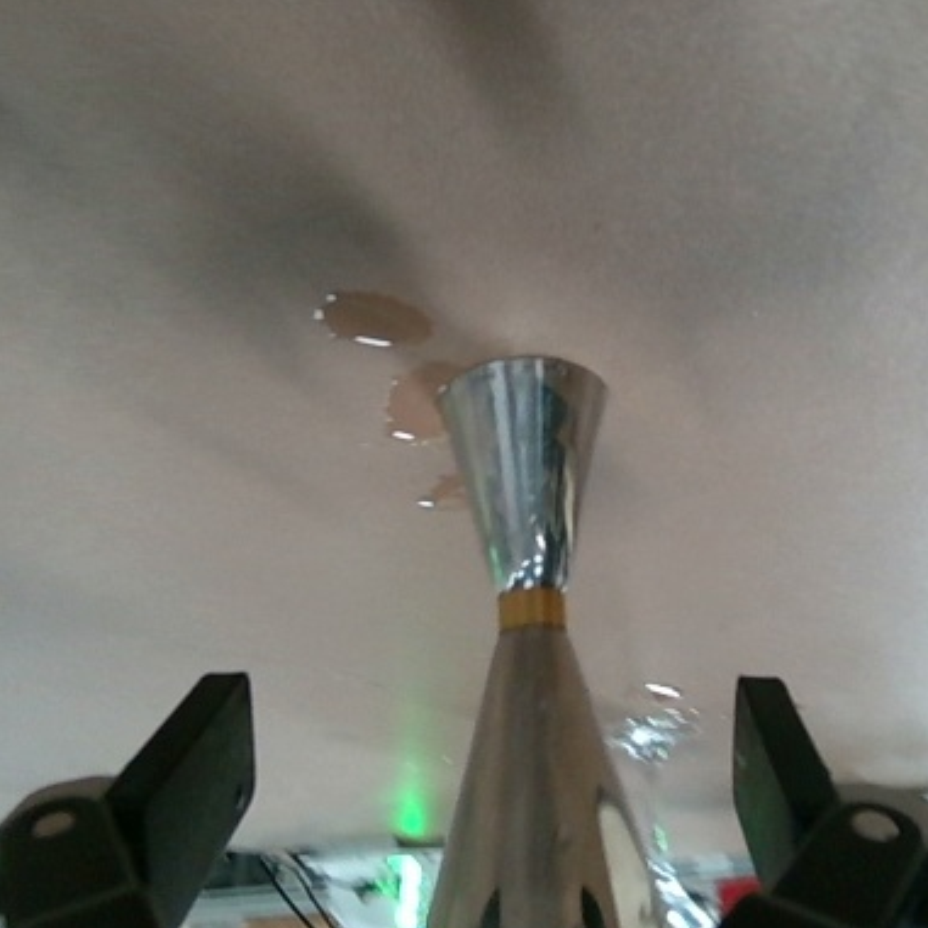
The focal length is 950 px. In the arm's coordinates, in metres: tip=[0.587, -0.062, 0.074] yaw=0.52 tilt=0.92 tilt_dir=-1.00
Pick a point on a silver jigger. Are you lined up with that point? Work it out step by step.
Silver jigger: pixel (529, 568)
Spot straight below the gripper: (491, 742)
Gap right in the image ≈ 0.009 m
Gap up in the image ≈ -0.021 m (measured in the arm's xy plane; from this camera angle, the point appears above the landing spot)
Image right, in the arm's axes = (cos(yaw), sin(yaw)) = (cos(0.52), sin(0.52)) = (0.868, 0.497)
Image up, in the arm's axes = (-sin(yaw), cos(yaw)) = (-0.497, 0.868)
Move = gap right × image right + gap up × image up = 0.009 × (0.868, 0.497) + (-0.021) × (-0.497, 0.868) = (0.018, -0.014) m
New position = tip + move = (0.587, -0.062) + (0.018, -0.014) = (0.605, -0.076) m
Distance to move = √(0.018² + (-0.014)²) = 0.023 m
Lined up (within 0.02 m)? 0.023 ≥ 0.02, so no
